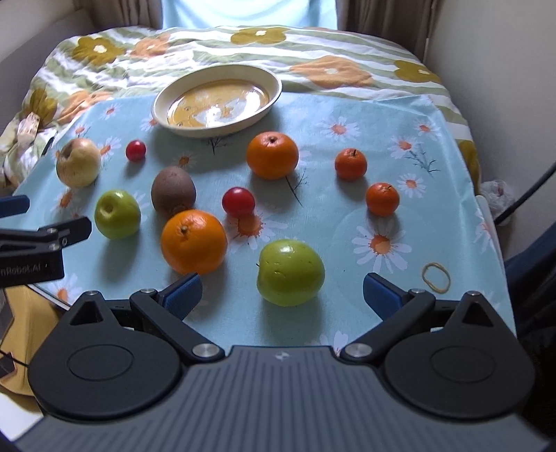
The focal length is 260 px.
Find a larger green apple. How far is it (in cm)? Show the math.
Location: (290, 276)
Endpoints: (258, 270), (324, 276)
Apparent size = √((324 − 258)² + (276 − 270)²) = 66 px
Real size ≈ 5.1 cm
Depth = focal length × real size / apparent size = 260 × 5.1 / 66 = 20.1 cm
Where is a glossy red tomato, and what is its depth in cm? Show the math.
Location: (238, 201)
Endpoints: (222, 206), (254, 197)
Apparent size = √((254 − 222)² + (206 − 197)²) = 33 px
Real size ≈ 3.2 cm
Depth = focal length × real size / apparent size = 260 × 3.2 / 33 = 25.2 cm
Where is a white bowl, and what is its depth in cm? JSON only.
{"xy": [261, 77], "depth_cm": 38.4}
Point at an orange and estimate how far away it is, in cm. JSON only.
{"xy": [194, 242], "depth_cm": 19.9}
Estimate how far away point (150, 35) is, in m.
1.080
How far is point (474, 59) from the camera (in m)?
0.679
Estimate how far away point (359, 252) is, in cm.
24.2
